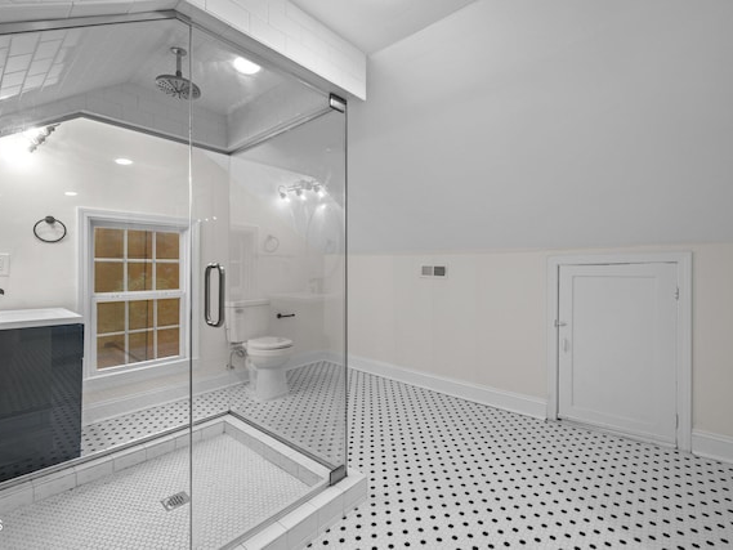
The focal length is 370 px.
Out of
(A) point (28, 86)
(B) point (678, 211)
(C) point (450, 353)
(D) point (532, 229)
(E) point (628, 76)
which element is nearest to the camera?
(A) point (28, 86)

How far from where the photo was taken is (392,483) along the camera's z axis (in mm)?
2004

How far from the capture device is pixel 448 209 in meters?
2.92

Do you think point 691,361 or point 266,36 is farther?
point 691,361

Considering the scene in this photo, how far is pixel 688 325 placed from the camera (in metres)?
2.35

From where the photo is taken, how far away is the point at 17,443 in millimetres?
1617

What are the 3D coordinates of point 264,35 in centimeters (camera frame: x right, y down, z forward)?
(-45, -106, 164)

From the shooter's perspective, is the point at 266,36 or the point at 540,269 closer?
the point at 266,36

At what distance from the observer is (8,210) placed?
1477 millimetres

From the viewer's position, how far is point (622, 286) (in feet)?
8.49

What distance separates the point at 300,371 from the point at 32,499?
126 centimetres

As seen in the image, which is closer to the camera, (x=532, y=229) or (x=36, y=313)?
(x=36, y=313)

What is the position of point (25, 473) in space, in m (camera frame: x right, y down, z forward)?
(-1.49, 0.87, 1.64)

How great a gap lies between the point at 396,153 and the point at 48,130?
190 centimetres

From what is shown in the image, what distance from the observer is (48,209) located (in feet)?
5.20

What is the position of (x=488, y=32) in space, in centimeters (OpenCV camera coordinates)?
(60, -118, 179)

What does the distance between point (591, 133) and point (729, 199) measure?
85 cm

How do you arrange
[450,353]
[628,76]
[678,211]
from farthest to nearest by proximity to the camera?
[450,353], [678,211], [628,76]

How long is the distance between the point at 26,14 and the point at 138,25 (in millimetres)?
338

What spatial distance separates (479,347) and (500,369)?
0.25m

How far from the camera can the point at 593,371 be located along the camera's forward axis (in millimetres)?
2715

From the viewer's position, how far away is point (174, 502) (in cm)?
179

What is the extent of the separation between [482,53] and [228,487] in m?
2.46
